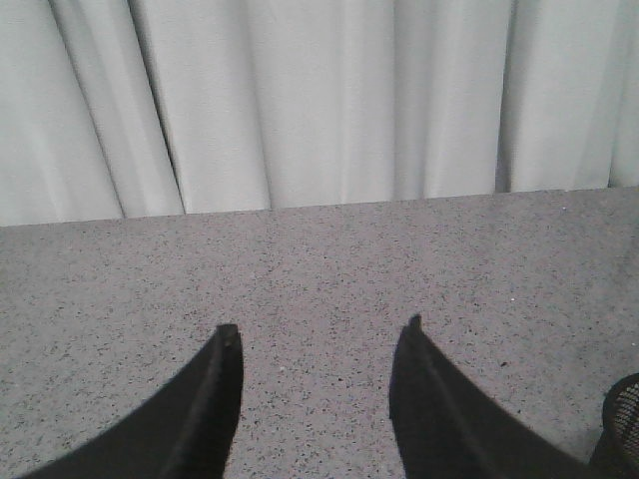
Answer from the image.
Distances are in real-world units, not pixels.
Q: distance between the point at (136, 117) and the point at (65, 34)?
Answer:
distance from the point at (136, 117) to the point at (65, 34) is roughly 0.102 meters
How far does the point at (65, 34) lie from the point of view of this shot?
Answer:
In camera coordinates, the point at (65, 34) has a depth of 0.503 meters.
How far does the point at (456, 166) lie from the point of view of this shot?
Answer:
The camera sees the point at (456, 166) at a depth of 0.618 meters.
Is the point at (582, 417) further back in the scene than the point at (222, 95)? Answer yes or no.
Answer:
no
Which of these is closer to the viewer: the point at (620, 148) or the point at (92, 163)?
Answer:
In this photo, of the point at (620, 148) and the point at (92, 163), the one closer to the camera is the point at (92, 163).
